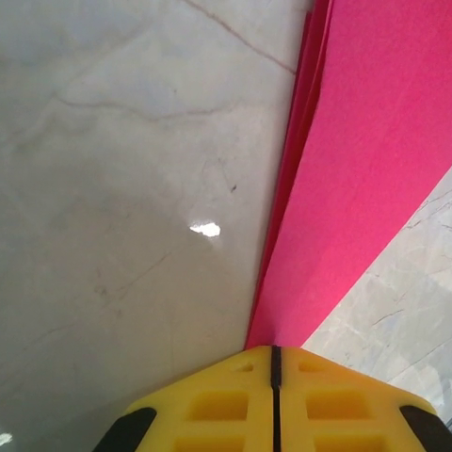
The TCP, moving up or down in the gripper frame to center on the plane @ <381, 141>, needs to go 5.2 centimeters up.
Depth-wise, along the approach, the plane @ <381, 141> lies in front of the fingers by 2.0 centimeters.
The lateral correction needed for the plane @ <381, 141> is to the right.
